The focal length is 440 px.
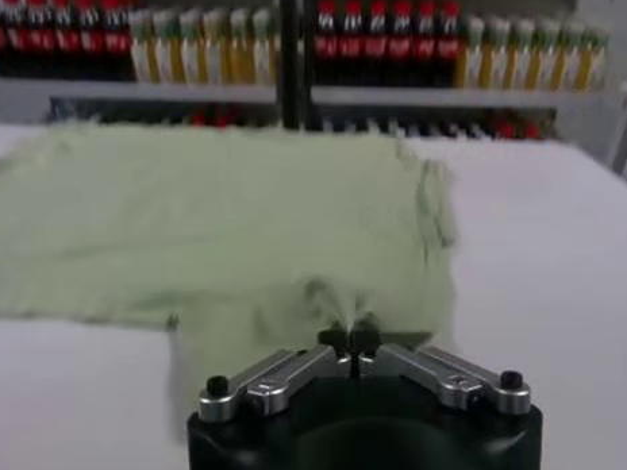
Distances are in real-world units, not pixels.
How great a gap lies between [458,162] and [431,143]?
81 mm

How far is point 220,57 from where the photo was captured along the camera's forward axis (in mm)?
1333

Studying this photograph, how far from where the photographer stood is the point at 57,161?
583 millimetres

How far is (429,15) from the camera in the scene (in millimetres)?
1255

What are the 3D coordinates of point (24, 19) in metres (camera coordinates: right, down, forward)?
(-0.831, -0.622, 1.319)

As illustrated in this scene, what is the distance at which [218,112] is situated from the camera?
5.111 ft

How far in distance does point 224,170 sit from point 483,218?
310 mm

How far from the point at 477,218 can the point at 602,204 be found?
0.153 meters

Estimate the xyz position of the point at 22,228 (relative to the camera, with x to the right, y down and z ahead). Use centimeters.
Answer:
(-27.0, -0.6, 42.4)

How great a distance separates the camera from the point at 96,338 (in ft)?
0.976

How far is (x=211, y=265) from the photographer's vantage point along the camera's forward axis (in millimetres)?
367

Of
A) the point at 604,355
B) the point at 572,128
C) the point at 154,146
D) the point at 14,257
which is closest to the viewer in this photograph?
the point at 604,355

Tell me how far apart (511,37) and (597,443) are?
130.2 centimetres

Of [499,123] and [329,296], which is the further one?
[499,123]

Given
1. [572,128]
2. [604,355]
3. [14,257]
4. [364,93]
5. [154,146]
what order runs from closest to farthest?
1. [604,355]
2. [14,257]
3. [154,146]
4. [364,93]
5. [572,128]

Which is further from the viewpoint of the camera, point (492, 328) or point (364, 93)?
point (364, 93)

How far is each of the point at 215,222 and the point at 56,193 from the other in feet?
0.643

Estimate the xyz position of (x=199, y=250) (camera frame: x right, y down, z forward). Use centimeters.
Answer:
(-9.8, 1.3, 39.0)

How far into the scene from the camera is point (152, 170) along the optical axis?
21.83 inches

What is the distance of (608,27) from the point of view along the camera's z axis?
1.222 metres

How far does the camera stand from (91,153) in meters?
0.607

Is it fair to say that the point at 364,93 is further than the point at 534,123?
No

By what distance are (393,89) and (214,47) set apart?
21.44 inches
